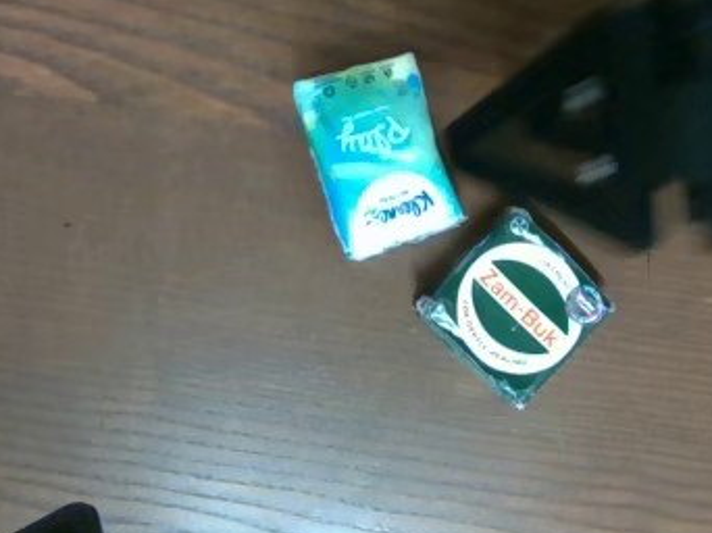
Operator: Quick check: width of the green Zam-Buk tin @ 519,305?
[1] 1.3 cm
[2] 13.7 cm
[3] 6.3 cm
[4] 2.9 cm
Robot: [3]
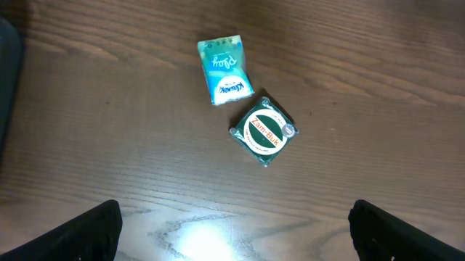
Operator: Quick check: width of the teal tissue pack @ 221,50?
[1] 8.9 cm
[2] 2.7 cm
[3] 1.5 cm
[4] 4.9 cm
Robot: [4]
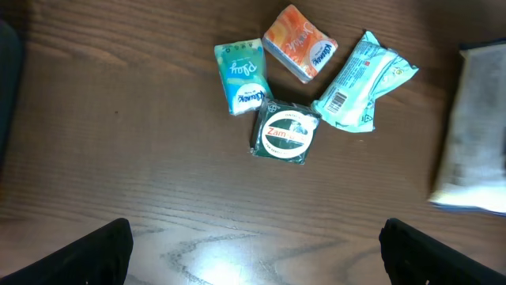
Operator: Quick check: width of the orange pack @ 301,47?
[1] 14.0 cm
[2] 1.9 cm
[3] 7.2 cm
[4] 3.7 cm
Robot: [3]
